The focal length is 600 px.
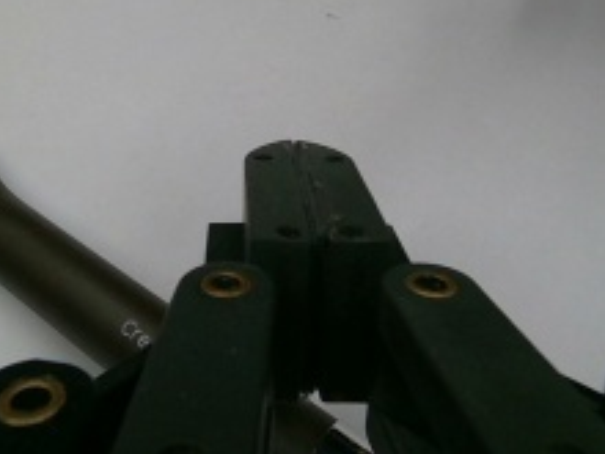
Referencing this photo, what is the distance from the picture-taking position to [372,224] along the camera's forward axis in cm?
8.4

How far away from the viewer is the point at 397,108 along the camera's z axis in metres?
0.187

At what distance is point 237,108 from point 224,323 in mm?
128

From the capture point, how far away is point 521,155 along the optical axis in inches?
7.03

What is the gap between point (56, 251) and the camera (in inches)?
5.18

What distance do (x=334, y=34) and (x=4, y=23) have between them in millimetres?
118

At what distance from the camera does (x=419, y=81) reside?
19.4cm

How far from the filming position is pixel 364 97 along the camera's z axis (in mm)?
189

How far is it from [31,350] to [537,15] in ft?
0.649

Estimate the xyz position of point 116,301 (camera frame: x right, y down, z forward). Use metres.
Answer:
(-0.039, 0.016, 0.123)

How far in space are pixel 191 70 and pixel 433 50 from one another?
8.2 centimetres

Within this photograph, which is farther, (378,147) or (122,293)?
(378,147)

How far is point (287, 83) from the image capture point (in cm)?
19.1

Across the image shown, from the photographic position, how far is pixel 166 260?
5.98 inches

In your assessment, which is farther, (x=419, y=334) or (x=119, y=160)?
(x=119, y=160)

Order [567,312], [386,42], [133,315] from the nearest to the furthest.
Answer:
[133,315] < [567,312] < [386,42]

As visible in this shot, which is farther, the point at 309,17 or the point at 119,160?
the point at 309,17

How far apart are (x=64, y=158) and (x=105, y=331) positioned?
0.228ft

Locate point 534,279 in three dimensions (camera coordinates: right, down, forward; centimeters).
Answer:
(5.8, 1.3, 15.5)

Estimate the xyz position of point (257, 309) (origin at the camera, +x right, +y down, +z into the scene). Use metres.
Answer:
(-0.005, 0.009, 0.068)

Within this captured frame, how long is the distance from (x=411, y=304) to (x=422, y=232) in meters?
0.093

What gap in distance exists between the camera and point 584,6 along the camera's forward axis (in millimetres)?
221

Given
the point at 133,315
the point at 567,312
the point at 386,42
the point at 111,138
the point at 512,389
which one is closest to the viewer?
the point at 512,389
